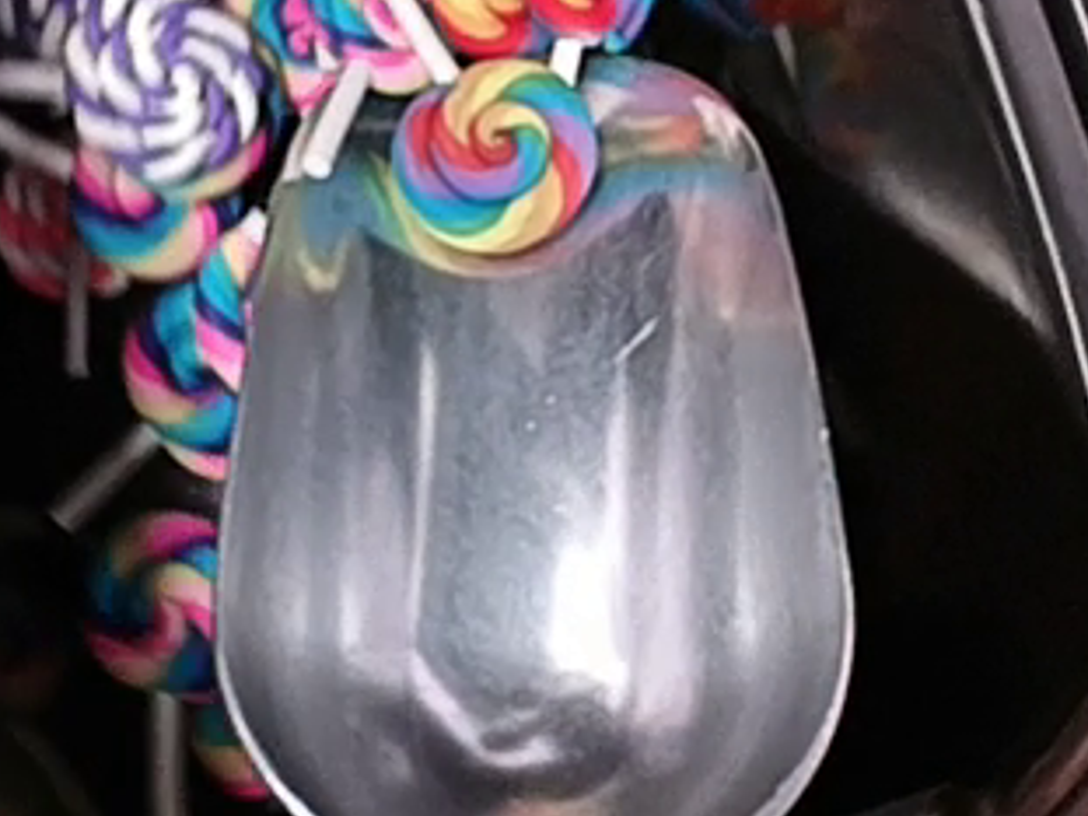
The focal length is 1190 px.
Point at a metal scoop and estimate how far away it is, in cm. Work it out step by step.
Position in the image: (533, 516)
Edge pixels: (225, 683), (847, 567)
Apparent size = √((847 − 225)² + (683 − 567)²) = 633 px
Physical size ≈ 6.1 cm
Depth = focal length × physical size / apparent size = 1190 × 6.1 / 633 = 11.5 cm
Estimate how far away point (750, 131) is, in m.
0.144
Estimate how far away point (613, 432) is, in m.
0.123
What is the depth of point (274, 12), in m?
0.144
